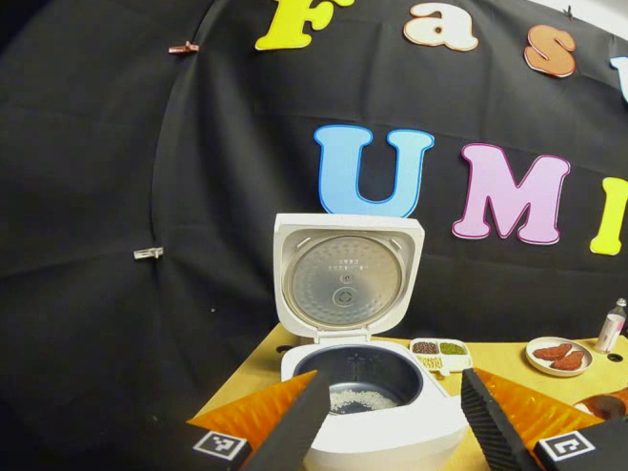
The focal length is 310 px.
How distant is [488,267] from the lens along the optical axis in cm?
75.7

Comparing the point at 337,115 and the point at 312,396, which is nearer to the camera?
the point at 312,396

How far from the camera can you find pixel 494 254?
0.748m

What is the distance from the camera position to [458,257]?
30.36 inches

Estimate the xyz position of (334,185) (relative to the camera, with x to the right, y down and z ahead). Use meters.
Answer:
(0.053, -0.151, 0.804)

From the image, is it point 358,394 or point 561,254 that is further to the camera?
point 561,254

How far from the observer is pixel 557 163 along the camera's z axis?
2.159 ft

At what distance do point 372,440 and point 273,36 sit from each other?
108.5 cm

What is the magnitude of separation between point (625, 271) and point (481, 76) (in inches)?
36.45

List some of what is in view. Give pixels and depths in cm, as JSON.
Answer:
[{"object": "rice cooker", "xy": [366, 401], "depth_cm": 47.7}]

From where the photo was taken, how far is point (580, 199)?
65.6cm

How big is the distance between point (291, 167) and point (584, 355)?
1022mm

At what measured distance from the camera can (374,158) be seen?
773 mm

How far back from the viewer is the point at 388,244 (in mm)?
462

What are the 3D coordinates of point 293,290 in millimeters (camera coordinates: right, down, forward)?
(-36, 99, 483)

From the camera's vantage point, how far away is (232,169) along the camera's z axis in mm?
849

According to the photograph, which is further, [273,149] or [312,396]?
[273,149]

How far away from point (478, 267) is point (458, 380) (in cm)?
37.4
